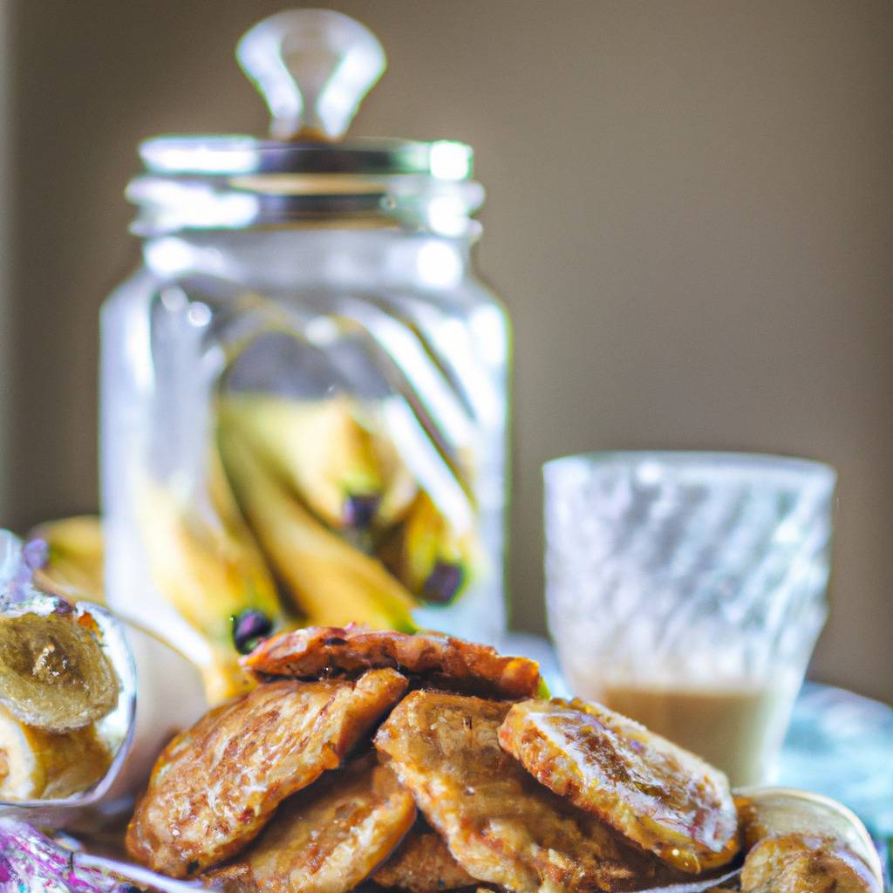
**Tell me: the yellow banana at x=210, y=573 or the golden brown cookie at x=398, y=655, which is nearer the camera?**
the golden brown cookie

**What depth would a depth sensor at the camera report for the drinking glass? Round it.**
about 24 inches

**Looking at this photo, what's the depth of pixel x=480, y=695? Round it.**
about 18 inches

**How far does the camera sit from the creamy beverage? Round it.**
about 23 inches

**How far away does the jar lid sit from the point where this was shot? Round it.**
about 25 inches

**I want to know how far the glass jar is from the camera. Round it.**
about 25 inches

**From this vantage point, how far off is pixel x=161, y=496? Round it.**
about 25 inches

